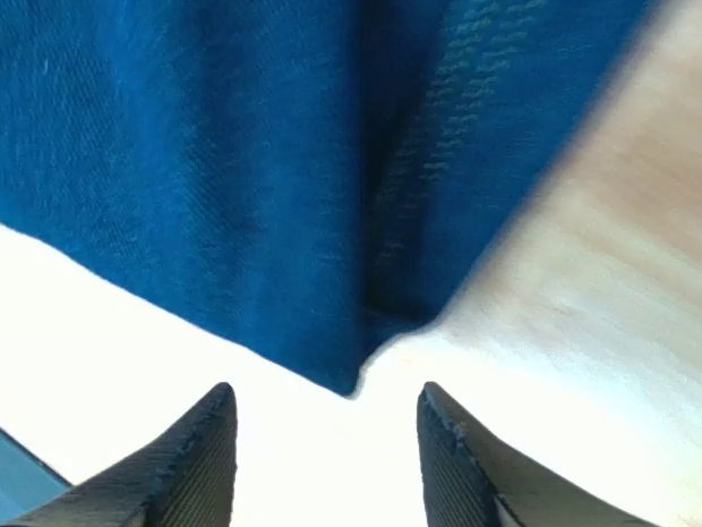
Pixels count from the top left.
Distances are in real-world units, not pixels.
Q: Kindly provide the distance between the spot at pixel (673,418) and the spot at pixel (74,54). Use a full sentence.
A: The spot at pixel (673,418) and the spot at pixel (74,54) are 15.7 cm apart.
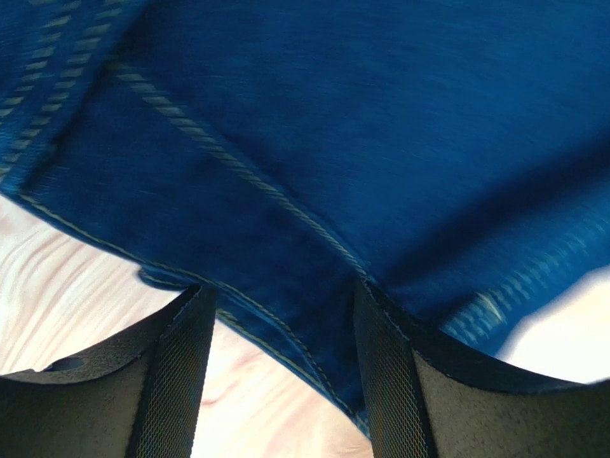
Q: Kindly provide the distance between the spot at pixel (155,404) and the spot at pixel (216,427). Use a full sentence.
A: The spot at pixel (155,404) and the spot at pixel (216,427) are 16.7 cm apart.
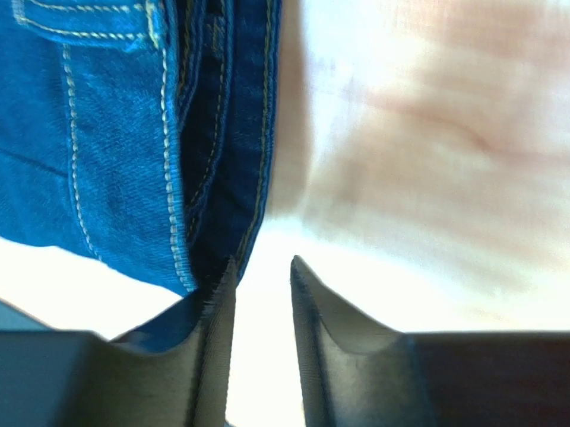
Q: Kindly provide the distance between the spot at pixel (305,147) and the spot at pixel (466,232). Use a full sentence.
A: The spot at pixel (305,147) and the spot at pixel (466,232) are 6.4 cm apart.
